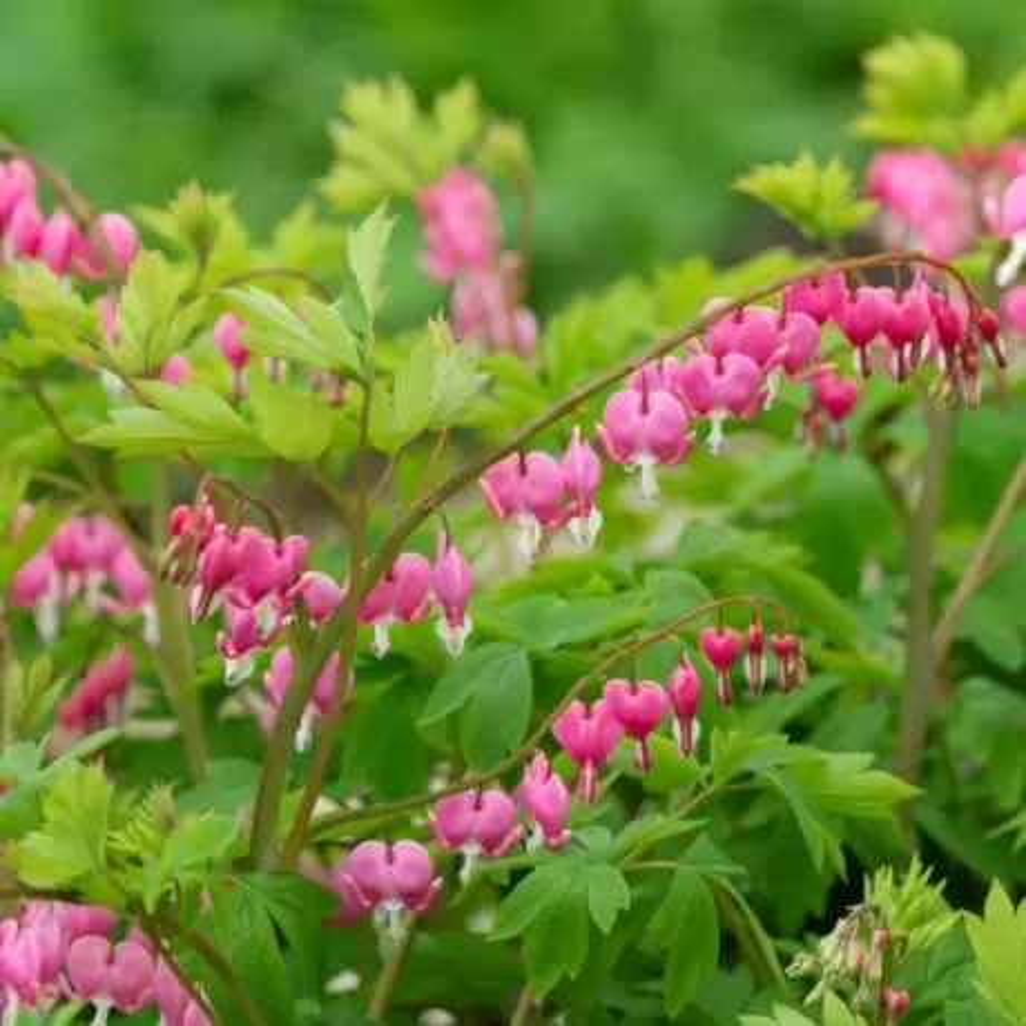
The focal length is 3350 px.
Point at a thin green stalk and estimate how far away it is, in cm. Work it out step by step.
Position in the image: (465, 478)
Edge pixels: (250, 853), (913, 250)
Size in the image = sqrt((913 - 250)^2 + (853 - 250)^2) = 896 px
Actual size: about 22.2 cm
Depth = focal length * actual size / size in the image = 3350 * 22.2 / 896 = 83.0 cm
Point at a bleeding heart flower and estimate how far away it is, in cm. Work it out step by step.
Position in the image: (645, 433)
Edge pixels: (616, 393), (668, 465)
Size in the image = sqrt((668 - 616)^2 + (465 - 393)^2) = 89 px
Actual size: about 2.2 cm
Depth = focal length * actual size / size in the image = 3350 * 2.2 / 89 = 82.8 cm
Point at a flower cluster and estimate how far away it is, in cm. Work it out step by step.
Position in the image: (750, 389)
Edge pixels: (487, 496), (1022, 299)
Size in the image = sqrt((1022 - 487)^2 + (496 - 299)^2) = 570 px
Actual size: about 14.3 cm
Depth = focal length * actual size / size in the image = 3350 * 14.3 / 570 = 84.0 cm
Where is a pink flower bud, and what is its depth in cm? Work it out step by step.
Position in the image: (583, 489)
Edge pixels: (576, 427), (585, 547)
Size in the image = sqrt((585 - 576)^2 + (547 - 427)^2) = 120 px
Actual size: about 3.0 cm
Depth = focal length * actual size / size in the image = 3350 * 3.0 / 120 = 83.8 cm
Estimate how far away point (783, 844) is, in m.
0.929
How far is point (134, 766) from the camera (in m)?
1.024
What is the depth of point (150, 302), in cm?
83.7
